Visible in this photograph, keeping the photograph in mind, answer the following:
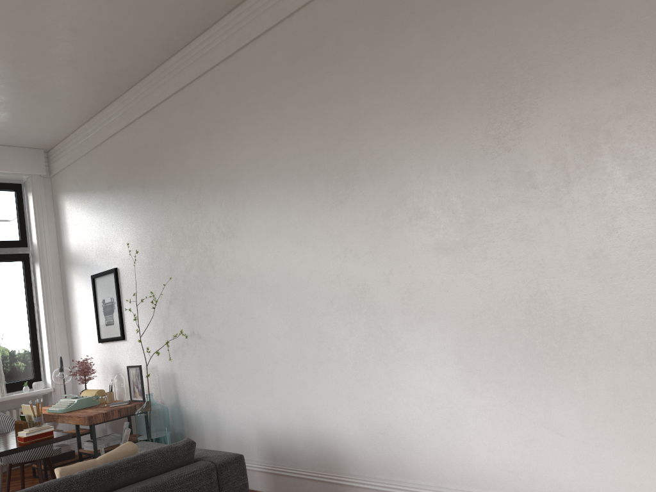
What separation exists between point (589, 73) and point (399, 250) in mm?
1477

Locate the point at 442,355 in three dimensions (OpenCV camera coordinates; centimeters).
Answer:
(71, 60, 349)

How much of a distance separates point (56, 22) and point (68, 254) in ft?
11.5

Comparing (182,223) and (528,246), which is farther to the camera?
(182,223)

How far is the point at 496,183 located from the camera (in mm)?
3201

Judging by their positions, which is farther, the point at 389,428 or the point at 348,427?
the point at 348,427

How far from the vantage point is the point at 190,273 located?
537 centimetres

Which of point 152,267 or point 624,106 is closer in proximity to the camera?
point 624,106

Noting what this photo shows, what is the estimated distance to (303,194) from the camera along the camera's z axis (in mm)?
4278

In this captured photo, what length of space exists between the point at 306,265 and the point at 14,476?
4.82 meters

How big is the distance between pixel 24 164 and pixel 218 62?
3.78 metres

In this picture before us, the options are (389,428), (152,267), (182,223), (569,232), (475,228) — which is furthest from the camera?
(152,267)

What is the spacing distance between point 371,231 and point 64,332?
5298mm

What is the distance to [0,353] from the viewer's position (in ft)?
23.3

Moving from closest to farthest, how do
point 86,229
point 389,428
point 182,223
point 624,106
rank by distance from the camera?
point 624,106, point 389,428, point 182,223, point 86,229

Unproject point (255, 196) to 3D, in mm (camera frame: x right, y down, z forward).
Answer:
(-598, -505, 4669)

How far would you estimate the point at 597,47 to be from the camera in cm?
280

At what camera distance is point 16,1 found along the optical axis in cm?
421

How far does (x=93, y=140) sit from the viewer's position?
21.8ft

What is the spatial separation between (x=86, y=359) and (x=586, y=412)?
5476 mm

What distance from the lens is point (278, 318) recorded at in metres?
4.53

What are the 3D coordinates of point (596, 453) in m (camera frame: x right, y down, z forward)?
(1.36, 0.99, 2.88)

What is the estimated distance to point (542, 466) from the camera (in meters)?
3.08
